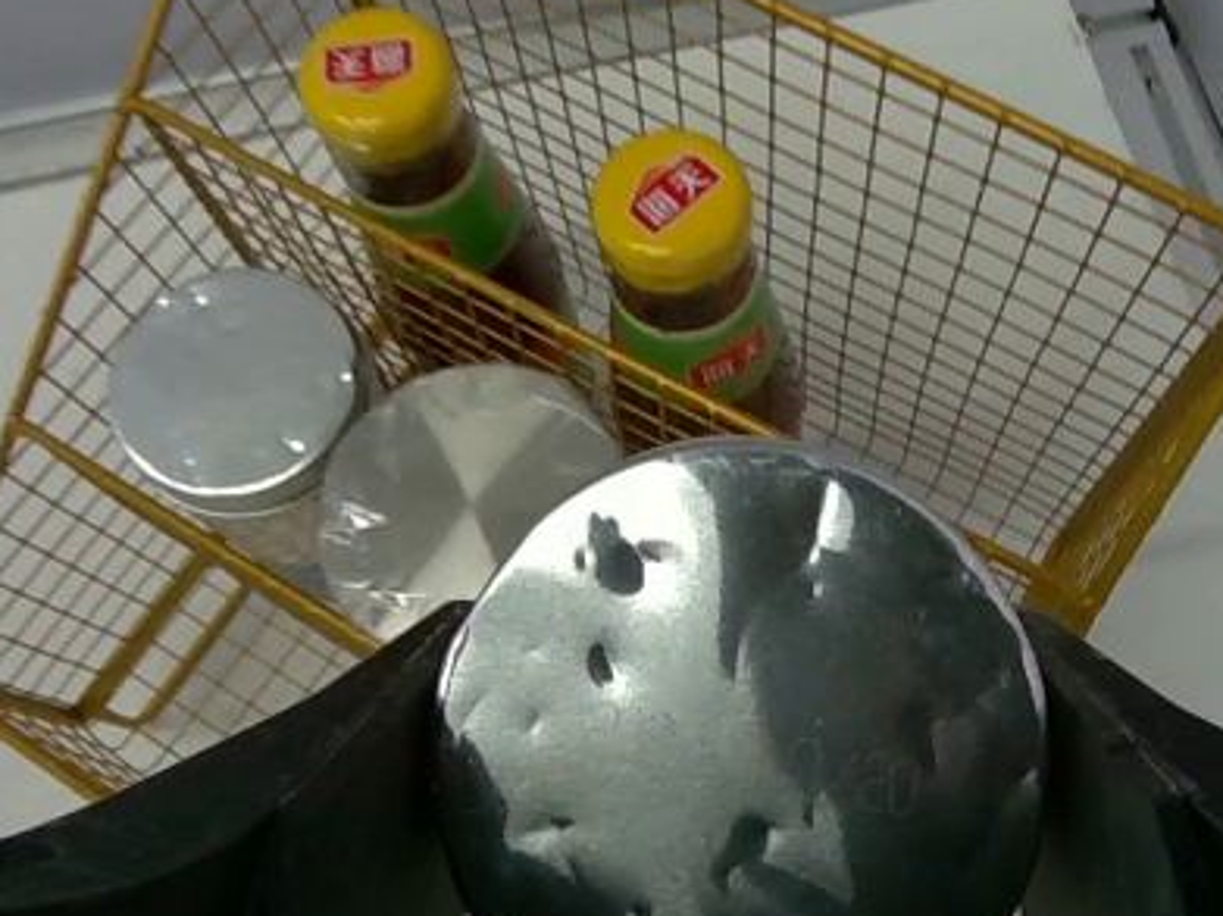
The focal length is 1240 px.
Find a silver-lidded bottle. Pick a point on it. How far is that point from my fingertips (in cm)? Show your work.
Where the fingertips would meet: at (740, 630), depth ≈ 14.9 cm
Silver-lidded bottle: at (727, 651), depth ≈ 11.0 cm
Ahead = object depth - fingertip depth = 11.0 - 14.9 = -3.9 cm
Right of the fingertips ≈ -0.1 cm
Down from the fingertips ≈ -0.4 cm
Straight-line distance = sqrt(ahead^2 + right^2 + down^2) = sqrt((-3.9)^2 + (-0.1)^2 + (-0.4)^2) = 3.9 cm
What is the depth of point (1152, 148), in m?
0.518
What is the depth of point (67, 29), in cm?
50.0
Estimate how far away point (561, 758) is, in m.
0.109
